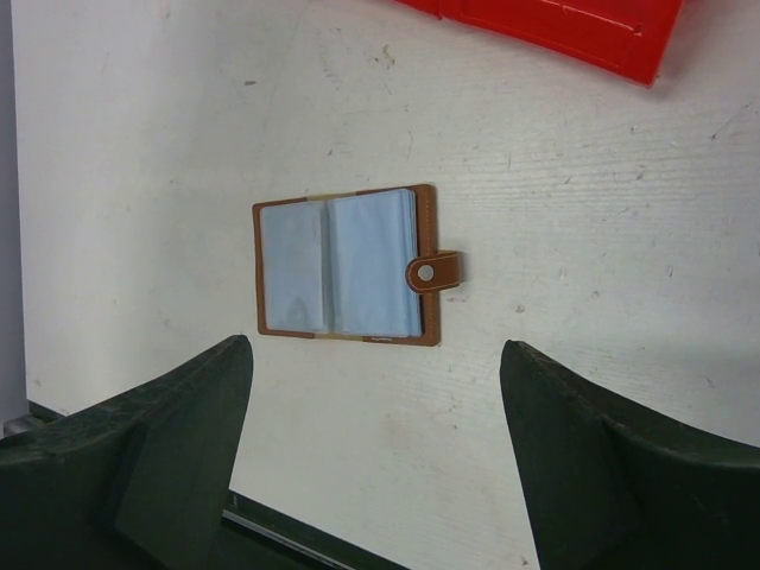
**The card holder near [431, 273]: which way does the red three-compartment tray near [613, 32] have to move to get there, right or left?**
left

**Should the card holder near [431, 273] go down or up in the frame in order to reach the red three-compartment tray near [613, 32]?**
up

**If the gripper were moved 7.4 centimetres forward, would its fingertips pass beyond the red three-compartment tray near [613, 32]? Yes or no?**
no

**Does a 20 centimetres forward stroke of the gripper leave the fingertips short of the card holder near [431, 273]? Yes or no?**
no

